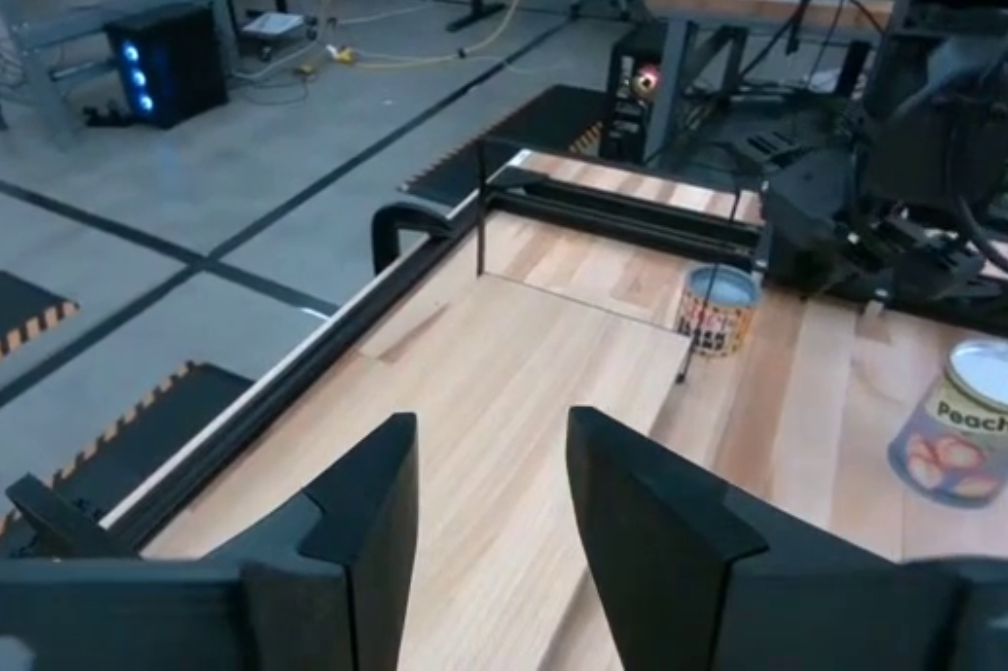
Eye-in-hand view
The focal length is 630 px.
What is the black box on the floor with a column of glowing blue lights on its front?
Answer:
A computer tower
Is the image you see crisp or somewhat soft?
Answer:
It is somewhat soft, with fine details looking a little blurry.
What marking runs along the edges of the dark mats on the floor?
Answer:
The mats have black and orange-yellow hazard stripes along their edges.
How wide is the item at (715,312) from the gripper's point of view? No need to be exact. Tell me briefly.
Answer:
Close to 6 centimetres.
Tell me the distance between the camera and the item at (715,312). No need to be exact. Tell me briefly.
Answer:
55 centimetres.
